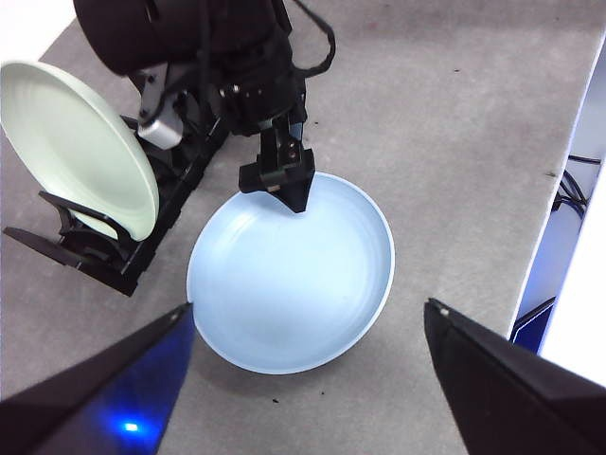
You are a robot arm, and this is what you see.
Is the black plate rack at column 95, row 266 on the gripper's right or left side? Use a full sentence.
To bring the tool in line with the black plate rack at column 95, row 266, nudge it left.
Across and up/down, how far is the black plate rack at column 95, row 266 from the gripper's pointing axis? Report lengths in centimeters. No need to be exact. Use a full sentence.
The sideways and vertical offset from the gripper's axis to the black plate rack at column 95, row 266 is 20 centimeters to the left and 11 centimeters down.
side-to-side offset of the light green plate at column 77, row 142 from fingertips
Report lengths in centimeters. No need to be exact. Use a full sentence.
Seen from the wrist camera, the light green plate at column 77, row 142 is offset from the fingertips by 24 centimeters to the left.
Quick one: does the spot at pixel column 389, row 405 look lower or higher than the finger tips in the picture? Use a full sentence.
The spot at pixel column 389, row 405 is lower in the picture.
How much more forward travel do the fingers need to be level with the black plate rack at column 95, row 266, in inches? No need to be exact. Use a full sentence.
Depth-wise, along the approach, the black plate rack at column 95, row 266 lies in front of the fingers by 10 inches.
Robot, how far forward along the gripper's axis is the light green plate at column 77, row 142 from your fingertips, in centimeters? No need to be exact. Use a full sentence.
In the pointing direction, the distance still to close between the jaws and the light green plate at column 77, row 142 is 33 centimeters.
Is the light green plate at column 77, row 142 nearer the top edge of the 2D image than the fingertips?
Yes.
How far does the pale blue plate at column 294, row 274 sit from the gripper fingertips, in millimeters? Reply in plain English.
Straight-line range from the fingertips to the pale blue plate at column 294, row 274: 281 millimeters.
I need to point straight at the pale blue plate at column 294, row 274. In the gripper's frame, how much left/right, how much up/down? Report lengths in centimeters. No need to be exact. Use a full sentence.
The in-plane displacement from the gripper axis to the pale blue plate at column 294, row 274 amounts to 1 centimeter to the left and 11 centimeters down.
